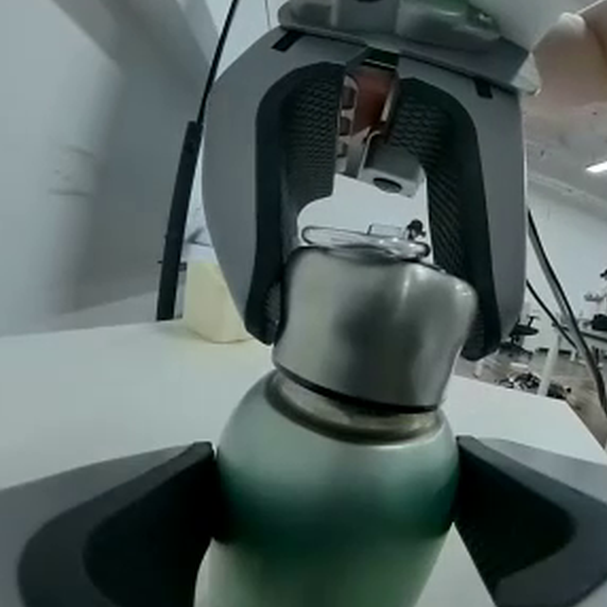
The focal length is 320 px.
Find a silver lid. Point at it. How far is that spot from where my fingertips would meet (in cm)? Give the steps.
Where the fingertips would meet: pixel (353, 429), depth ≈ 11.0 cm
Silver lid: pixel (372, 317), depth ≈ 7.5 cm
Ahead = object depth − fingertip depth = 7.5 − 11.0 = -3.5 cm
Right of the fingertips ≈ 0.2 cm
Down from the fingertips ≈ -4.5 cm
Straight-line distance = √(ahead² + right² + down²) = √((-3.5)² + 0.2² + (-4.5)²) = 5.7 cm
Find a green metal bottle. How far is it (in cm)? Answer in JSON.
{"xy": [327, 567], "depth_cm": 7.0}
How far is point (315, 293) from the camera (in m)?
0.081
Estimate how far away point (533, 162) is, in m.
4.923
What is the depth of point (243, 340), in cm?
46.6
